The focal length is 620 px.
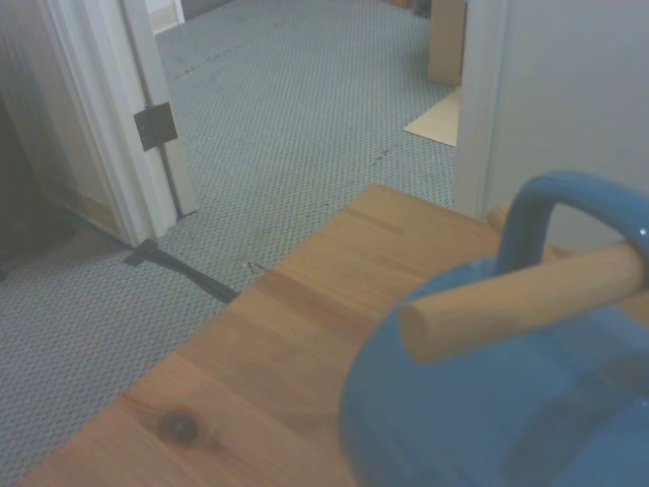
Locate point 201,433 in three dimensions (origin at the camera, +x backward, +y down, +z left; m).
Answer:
(-0.344, 0.102, 0.066)

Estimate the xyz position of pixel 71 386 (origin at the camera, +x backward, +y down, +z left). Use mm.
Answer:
(-1372, 301, 547)

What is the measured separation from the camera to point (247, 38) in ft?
9.103

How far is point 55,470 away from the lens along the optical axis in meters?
0.332

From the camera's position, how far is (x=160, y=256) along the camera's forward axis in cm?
168.5

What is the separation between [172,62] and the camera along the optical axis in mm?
2638

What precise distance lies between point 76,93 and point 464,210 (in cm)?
99.4

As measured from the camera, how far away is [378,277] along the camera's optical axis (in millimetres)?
429

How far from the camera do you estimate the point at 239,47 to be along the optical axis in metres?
2.713

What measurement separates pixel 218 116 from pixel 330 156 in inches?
20.11

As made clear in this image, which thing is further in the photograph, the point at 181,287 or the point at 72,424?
the point at 181,287

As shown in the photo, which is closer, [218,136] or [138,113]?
[138,113]

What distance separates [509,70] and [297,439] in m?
0.543

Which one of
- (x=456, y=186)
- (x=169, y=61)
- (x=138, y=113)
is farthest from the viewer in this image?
(x=169, y=61)

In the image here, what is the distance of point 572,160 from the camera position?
2.395 feet

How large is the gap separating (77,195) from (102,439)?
61.74 inches

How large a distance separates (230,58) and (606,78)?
2.178 meters

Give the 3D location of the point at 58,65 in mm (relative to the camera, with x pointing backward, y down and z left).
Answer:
(-1434, -417, 601)

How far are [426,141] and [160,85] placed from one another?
0.872 m

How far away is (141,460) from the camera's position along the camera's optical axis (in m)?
0.333

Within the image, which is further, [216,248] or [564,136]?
[216,248]

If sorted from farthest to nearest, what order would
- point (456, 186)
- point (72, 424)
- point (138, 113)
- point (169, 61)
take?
point (169, 61) > point (138, 113) > point (72, 424) > point (456, 186)

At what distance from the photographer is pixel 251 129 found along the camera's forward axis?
216.7cm
